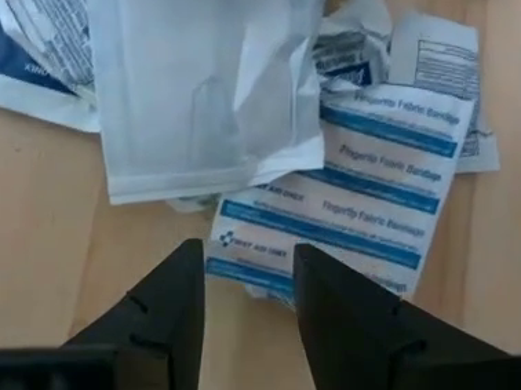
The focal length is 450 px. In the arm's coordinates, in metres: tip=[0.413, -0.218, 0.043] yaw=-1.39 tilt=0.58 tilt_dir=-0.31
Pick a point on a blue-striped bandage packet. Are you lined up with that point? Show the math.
Blue-striped bandage packet: pixel (361, 212)
Where the gripper would land: (240, 260)
Error right in the image ≈ 0.031 m
Error up in the image ≈ 0.013 m
Image right, in the arm's axes = (cos(yaw), sin(yaw)) = (cos(-1.39), sin(-1.39)) = (0.180, -0.984)
Image up, in the arm's axes = (-sin(yaw), cos(yaw)) = (0.984, 0.180)
Move = error right * image right + error up * image up = 0.031 * (0.180, -0.984) + 0.013 * (0.984, 0.180) = (0.018, -0.028) m
Goal = tip + move = (0.413, -0.218) + (0.018, -0.028) = (0.431, -0.246) m
Length of the move = sqrt(0.018^2 + (-0.028)^2) = 0.033 m
Lined up (within 0.02 m)? 0.033 >= 0.02, so no
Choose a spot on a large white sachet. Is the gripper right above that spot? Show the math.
Large white sachet: pixel (203, 69)
Where the gripper would land: (240, 260)
Error right in the image ≈ -0.014 m
Error up in the image ≈ 0.046 m
Image right, in the arm's axes = (cos(yaw), sin(yaw)) = (cos(-1.39), sin(-1.39)) = (0.180, -0.984)
Image up, in the arm's axes = (-sin(yaw), cos(yaw)) = (0.984, 0.180)
Move = error right * image right + error up * image up = -0.014 * (0.180, -0.984) + 0.046 * (0.984, 0.180) = (0.043, 0.022) m
Goal = tip + move = (0.413, -0.218) + (0.043, 0.022) = (0.456, -0.196) m
Length of the move = sqrt(0.043^2 + 0.022^2) = 0.048 m
Lined up (within 0.02 m)? 0.048 >= 0.02, so no
